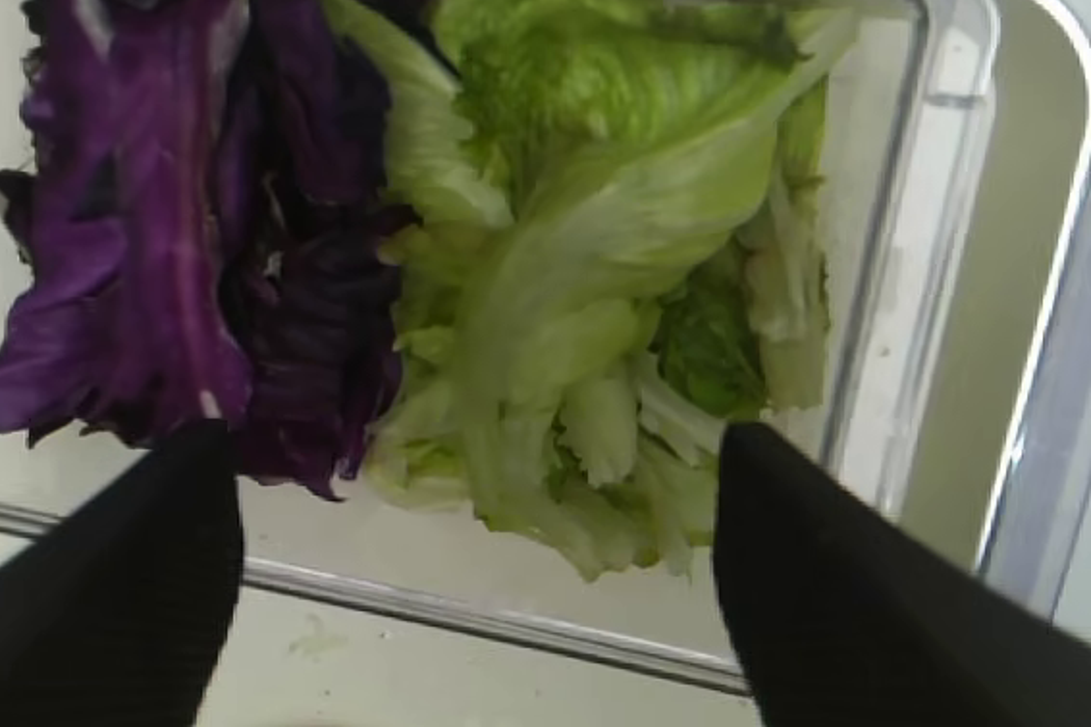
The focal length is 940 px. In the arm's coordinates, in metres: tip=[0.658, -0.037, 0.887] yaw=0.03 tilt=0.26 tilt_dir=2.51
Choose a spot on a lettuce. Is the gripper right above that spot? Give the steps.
Lettuce: pixel (600, 255)
Going straight down, the gripper lands at: (544, 339)
Error right in the picture: about 0.011 m
Error up in the picture: about 0.018 m
Picture right, in the arm's axes = (cos(yaw), sin(yaw)) = (cos(0.03), sin(0.03)) = (1.000, 0.030)
Picture up, in the arm's axes = (-sin(yaw), cos(yaw)) = (-0.030, 1.000)
Move = error right * picture right + error up * picture up = 0.011 * (1.000, 0.030) + 0.018 * (-0.030, 1.000) = (0.010, 0.018) m
Target = tip + move = (0.658, -0.037) + (0.010, 0.018) = (0.668, -0.019) m
Distance to move = sqrt(0.010^2 + 0.018^2) = 0.021 m
Lined up (within 0.02 m)? 0.021 >= 0.02, so no
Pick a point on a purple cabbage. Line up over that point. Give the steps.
Purple cabbage: pixel (168, 215)
Going straight down, the gripper lands at: (544, 339)
Error right in the picture: about -0.079 m
Error up in the picture: about 0.019 m
Picture right, in the arm's axes = (cos(yaw), sin(yaw)) = (cos(0.03), sin(0.03)) = (1.000, 0.030)
Picture up, in the arm's axes = (-sin(yaw), cos(yaw)) = (-0.030, 1.000)
Move = error right * picture right + error up * picture up = -0.079 * (1.000, 0.030) + 0.019 * (-0.030, 1.000) = (-0.080, 0.017) m
Target = tip + move = (0.658, -0.037) + (-0.080, 0.017) = (0.578, -0.020) m
Distance to move = sqrt((-0.080)^2 + 0.017^2) = 0.082 m
Lined up already (within 0.02 m)? 0.082 >= 0.02, so no
